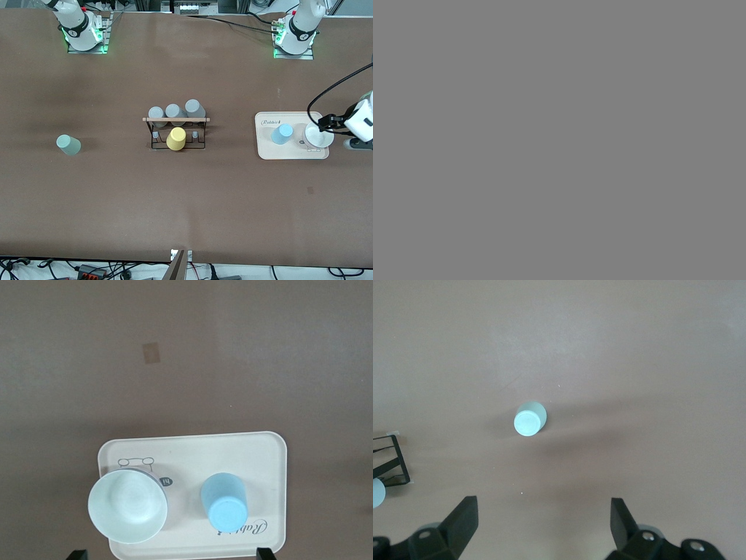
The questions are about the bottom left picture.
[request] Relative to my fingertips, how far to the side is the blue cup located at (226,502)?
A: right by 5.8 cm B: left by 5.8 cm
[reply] A
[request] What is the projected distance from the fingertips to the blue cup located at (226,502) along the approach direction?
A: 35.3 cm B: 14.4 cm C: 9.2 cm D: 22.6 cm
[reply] D
